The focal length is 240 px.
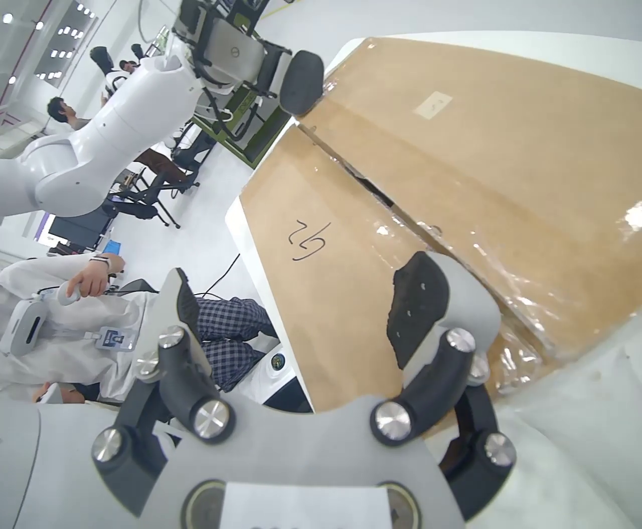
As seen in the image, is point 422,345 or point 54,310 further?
point 54,310

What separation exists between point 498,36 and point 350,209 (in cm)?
40.2

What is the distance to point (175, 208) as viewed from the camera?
9.399 feet

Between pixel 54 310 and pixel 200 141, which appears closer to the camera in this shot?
pixel 54 310

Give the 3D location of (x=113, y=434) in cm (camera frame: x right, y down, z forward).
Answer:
(-5.1, 4.6, 5.8)

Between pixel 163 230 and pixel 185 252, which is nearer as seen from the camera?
pixel 185 252

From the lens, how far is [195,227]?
2.33 m

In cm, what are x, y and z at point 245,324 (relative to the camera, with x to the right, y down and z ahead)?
(-23.7, 24.2, 84.5)

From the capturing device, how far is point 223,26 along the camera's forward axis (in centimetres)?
21.1

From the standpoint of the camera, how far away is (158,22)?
4154 millimetres

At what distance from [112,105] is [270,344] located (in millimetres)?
899

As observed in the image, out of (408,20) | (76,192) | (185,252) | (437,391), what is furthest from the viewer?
(185,252)

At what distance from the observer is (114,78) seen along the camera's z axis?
212.8cm

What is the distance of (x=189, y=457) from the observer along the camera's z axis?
0.05m

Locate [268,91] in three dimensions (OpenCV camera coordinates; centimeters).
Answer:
(-4.6, -17.6, 25.1)

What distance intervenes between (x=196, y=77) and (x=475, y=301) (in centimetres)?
36.8

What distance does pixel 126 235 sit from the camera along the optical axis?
369.7 centimetres

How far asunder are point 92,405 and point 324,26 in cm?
316.2

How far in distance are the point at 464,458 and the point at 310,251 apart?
0.16m

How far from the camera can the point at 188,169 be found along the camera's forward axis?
275.1cm

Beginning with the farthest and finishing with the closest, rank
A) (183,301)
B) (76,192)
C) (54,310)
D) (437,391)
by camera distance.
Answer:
1. (54,310)
2. (76,192)
3. (183,301)
4. (437,391)

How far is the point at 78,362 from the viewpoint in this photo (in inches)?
27.06

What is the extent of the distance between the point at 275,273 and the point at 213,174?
2.69 meters
